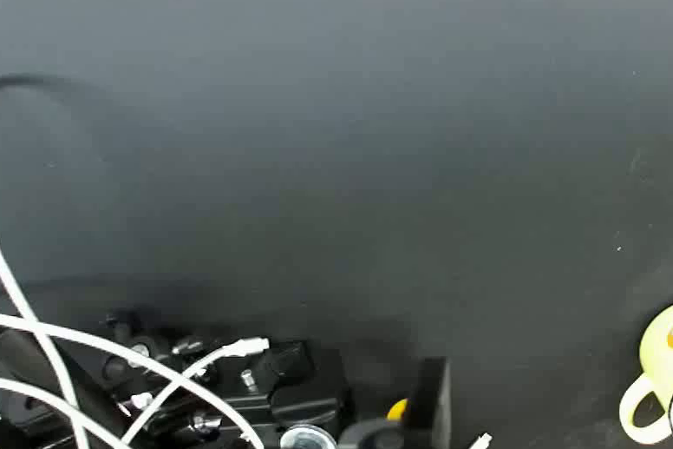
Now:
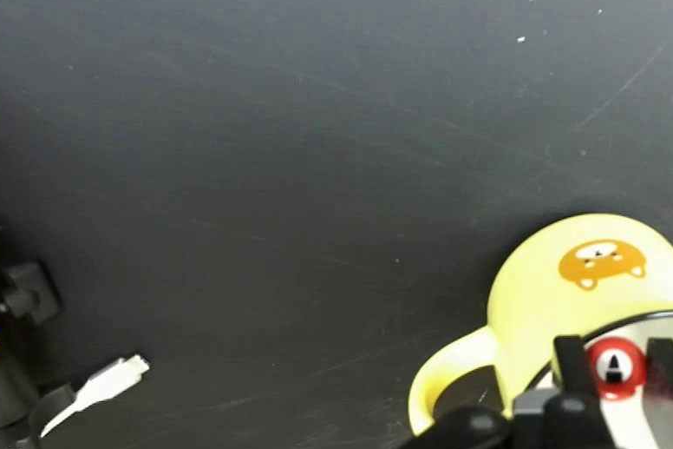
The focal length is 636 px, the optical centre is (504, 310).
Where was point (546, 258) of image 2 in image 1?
[660, 335]
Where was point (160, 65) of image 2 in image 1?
[476, 313]
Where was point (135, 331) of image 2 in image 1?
[480, 423]
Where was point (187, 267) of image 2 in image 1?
[499, 387]
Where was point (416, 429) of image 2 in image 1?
[628, 431]
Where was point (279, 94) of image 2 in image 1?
[524, 306]
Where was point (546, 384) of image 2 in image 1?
out of view
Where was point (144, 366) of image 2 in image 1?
[489, 438]
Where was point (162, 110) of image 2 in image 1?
[480, 329]
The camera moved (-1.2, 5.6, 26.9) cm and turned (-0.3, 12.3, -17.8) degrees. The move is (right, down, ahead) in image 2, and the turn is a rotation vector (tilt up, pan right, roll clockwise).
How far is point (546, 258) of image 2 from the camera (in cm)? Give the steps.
Same point in image 1: (660, 335)
Lens distortion: small
Without the rotation = (660, 335) rotated by (0.3, -12.3, 17.8) degrees = (508, 356)
Disparity in y = 356 - 258 = 98 px
Pixels from centre = 356 - 310 = 46 px
Depth = (focal length × move down - pixels from centre × move ahead) / disparity = (636 × 5.6 - 46 × 26.9) / 98 = (3561.6 - 1237.4) / 98 = 2324.2 / 98 = 23.7 cm
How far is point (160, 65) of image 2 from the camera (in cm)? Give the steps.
Same point in image 1: (476, 313)
Lens distortion: small
Without the rotation = (476, 313) rotated by (0.3, -12.3, 17.8) degrees = (339, 279)
Disparity in y = 279 - 65 = 214 px
Pixels from centre = 279 - 310 = -31 px
Depth = (focal length × move down - pixels from centre × move ahead) / disparity = (636 × 5.6 - (-31) × 26.9) / 214 = (3561.6 - (-833.9)) / 214 = 4395.5 / 214 = 20.5 cm
